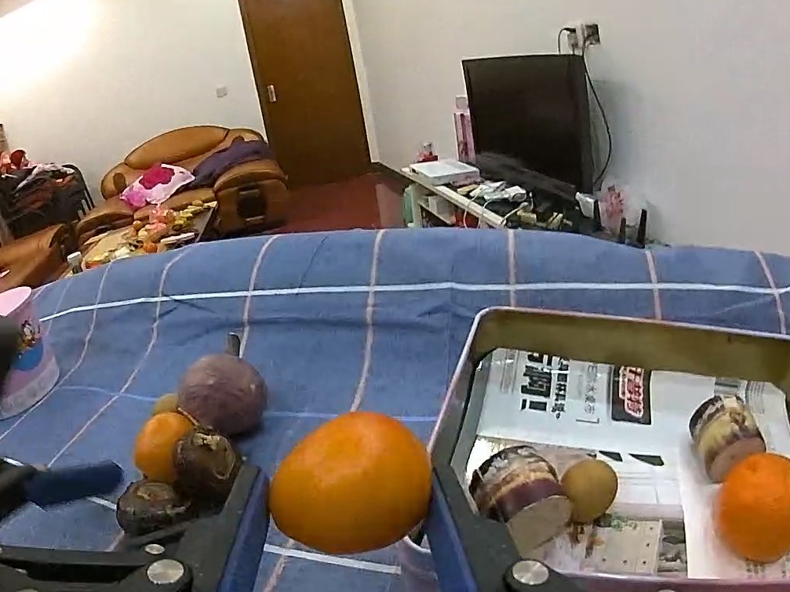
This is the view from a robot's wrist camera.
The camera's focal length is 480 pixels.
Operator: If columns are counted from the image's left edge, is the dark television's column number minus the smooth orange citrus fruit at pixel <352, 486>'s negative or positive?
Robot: Positive
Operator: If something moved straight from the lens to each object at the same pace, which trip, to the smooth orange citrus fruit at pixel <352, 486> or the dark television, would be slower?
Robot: The dark television
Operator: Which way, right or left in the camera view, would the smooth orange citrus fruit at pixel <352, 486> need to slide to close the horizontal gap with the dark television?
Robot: Right
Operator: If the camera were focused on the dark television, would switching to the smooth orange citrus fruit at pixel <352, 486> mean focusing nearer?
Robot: Yes
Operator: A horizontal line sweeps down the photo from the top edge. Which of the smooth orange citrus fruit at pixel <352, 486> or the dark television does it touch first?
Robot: The dark television
